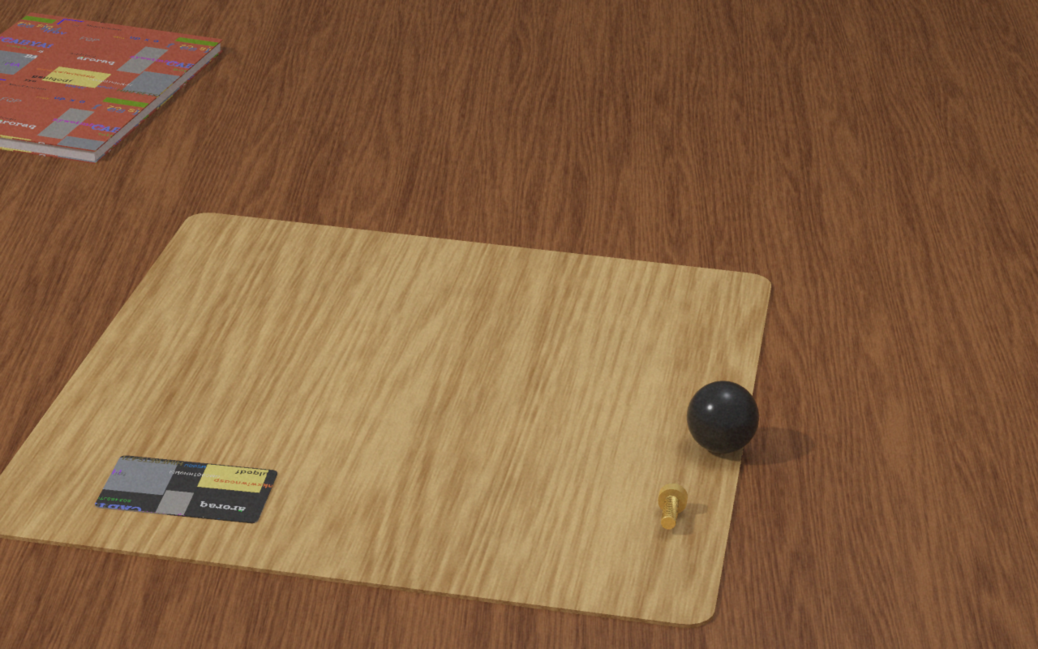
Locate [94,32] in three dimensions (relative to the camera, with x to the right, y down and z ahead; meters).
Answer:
(-0.327, -0.225, 1.839)

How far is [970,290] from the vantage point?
151.9cm

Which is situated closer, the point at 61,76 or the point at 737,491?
the point at 737,491

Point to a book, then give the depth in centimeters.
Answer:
(88, 82), 174.5 centimeters

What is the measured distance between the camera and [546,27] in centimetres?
192.1

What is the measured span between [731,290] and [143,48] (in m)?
0.555

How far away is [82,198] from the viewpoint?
1586 mm

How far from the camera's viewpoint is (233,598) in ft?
3.841

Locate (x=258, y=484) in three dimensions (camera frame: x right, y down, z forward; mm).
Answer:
(-138, 85, 1262)

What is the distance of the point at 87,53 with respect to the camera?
179.8cm

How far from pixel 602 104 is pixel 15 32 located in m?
0.456

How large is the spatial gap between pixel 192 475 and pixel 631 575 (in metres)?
0.243

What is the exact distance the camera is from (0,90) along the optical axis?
1723 millimetres

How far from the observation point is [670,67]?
1853mm

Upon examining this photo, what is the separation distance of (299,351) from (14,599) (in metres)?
0.291

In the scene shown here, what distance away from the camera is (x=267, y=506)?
1.244 meters

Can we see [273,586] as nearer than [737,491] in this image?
Yes

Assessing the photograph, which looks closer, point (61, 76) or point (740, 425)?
point (740, 425)

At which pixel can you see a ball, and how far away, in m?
[722,417], 1.291 m
